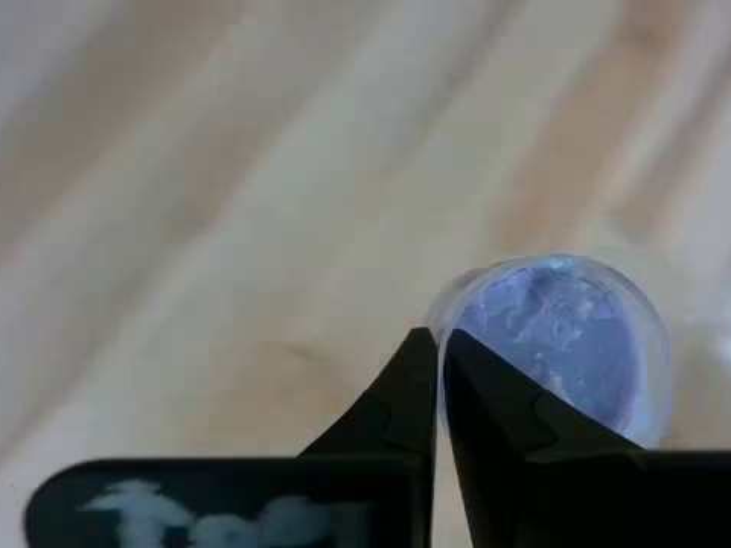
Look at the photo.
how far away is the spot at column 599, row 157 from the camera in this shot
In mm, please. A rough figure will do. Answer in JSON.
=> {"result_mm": 244}
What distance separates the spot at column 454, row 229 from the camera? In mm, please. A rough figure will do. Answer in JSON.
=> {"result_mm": 219}
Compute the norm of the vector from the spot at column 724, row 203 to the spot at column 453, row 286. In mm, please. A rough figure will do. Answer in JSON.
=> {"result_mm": 177}
